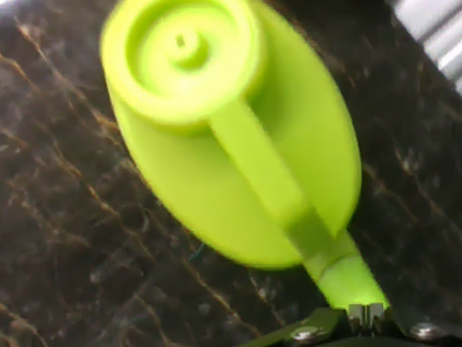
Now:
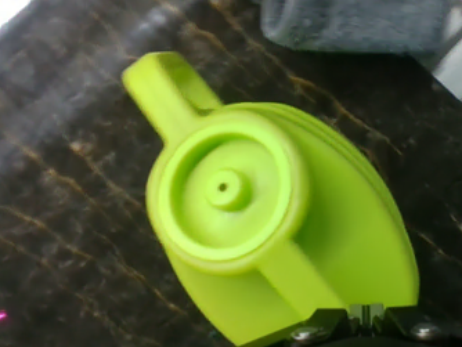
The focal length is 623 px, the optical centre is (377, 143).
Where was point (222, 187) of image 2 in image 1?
[179, 41]
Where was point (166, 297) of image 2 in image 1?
[100, 197]
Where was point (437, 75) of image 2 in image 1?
[396, 10]
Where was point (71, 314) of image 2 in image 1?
out of view
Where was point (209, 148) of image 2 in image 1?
[170, 7]
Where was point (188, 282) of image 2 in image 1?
[134, 143]
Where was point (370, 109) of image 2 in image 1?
[328, 35]
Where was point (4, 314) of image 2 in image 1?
out of view
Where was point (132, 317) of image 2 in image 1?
[60, 211]
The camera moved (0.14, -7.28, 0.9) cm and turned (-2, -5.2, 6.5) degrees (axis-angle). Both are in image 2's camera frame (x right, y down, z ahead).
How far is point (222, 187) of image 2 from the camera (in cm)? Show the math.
Match in image 1: (179, 41)
Lens distortion: small
Without the rotation = (179, 41) rotated by (2, 5.2, -6.5) degrees = (227, 41)
Parallax in y = 41 − 187 = -146 px
Pixels from centre = 41 − 143 = -102 px
Depth = (focal length × move down − pixels from centre × move ahead) / parallax = (623 × (-7.28) − (-102) × 0.9) / (-146) = (-4535.44 − (-91.8)) / (-146) = -4443.64 / (-146) = 30.4 cm
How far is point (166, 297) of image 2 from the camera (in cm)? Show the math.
Match in image 1: (100, 197)
Lens distortion: small
Without the rotation = (100, 197) rotated by (2, 5.2, -6.5) degrees = (172, 200)
Parallax in y = 200 − 297 = -97 px
Pixels from centre = 200 − 143 = 57 px
Depth = (focal length × move down − pixels from centre × move ahead) / parallax = (623 × (-7.28) − 57 × 0.9) / (-97) = (-4535.44 − 51.3) / (-97) = -4586.74 / (-97) = 47.3 cm
